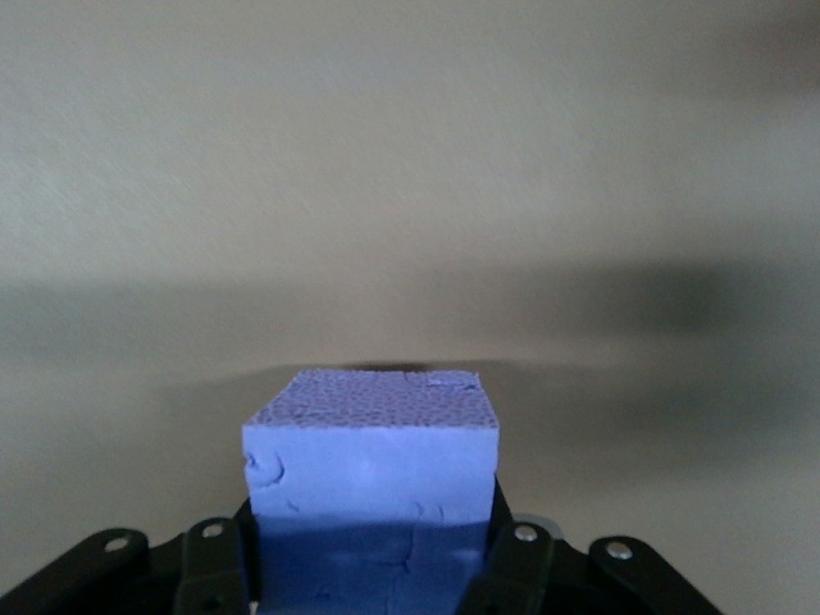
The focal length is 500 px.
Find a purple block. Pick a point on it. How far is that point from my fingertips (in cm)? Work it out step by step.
Where the fingertips would meet: pixel (382, 500), depth: about 16.4 cm
Purple block: pixel (372, 467), depth: about 11.8 cm
Ahead = object depth - fingertip depth = 11.8 - 16.4 = -4.6 cm
Right of the fingertips: about 0.0 cm
Down from the fingertips: about -2.6 cm
Distance = sqrt(ahead^2 + right^2 + down^2) = sqrt((-4.6)^2 + 0.0^2 + (-2.6)^2) = 5.3 cm
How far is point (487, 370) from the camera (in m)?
0.201
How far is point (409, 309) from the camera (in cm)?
19.4
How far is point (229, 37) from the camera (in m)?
0.174
